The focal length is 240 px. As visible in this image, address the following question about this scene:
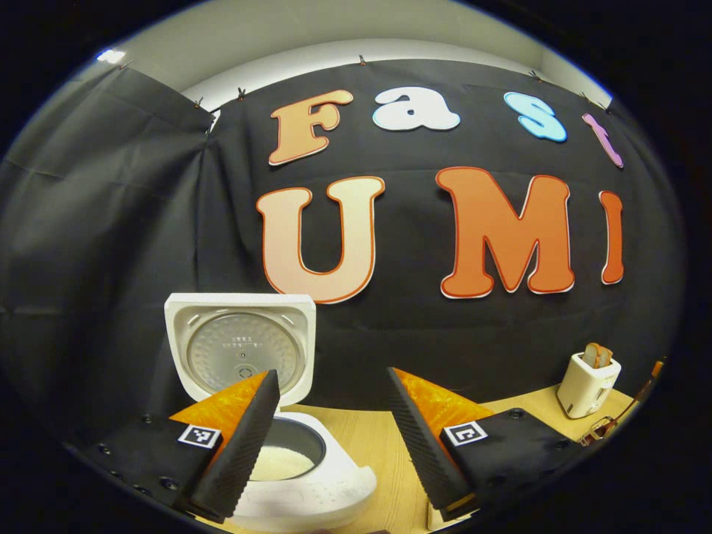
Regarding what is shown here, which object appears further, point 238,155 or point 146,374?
point 238,155

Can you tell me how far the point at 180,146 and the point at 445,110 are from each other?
0.882 m

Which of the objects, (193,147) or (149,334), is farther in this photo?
(193,147)

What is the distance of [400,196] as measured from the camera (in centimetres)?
47.4

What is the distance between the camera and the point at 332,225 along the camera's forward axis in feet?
1.703

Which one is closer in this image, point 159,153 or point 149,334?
point 149,334

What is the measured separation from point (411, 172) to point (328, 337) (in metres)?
0.461

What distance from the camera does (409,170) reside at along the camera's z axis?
1.538 ft

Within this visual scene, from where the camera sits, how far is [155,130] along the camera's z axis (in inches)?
18.25

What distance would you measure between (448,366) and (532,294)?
260 millimetres

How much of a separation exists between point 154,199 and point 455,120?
87.0 centimetres

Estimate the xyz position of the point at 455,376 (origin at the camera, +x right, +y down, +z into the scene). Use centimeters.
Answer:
(24.3, 28.8, 47.0)

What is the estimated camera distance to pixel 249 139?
63.8cm

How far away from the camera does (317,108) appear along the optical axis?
568 mm

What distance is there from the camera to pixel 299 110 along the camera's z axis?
58.1 centimetres

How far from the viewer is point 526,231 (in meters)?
0.394

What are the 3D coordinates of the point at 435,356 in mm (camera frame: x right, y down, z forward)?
(183, 223, 475)

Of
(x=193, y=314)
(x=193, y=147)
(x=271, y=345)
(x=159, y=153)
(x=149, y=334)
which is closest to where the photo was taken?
(x=193, y=314)

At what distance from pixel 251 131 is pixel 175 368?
35.52 inches

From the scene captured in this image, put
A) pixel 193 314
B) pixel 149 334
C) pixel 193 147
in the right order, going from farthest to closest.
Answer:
pixel 193 147
pixel 149 334
pixel 193 314

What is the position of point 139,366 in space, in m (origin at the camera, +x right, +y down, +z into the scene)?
(-0.563, 0.304, 0.374)

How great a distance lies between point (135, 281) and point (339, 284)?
1.798ft

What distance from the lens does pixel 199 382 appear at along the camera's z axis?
29.2 cm
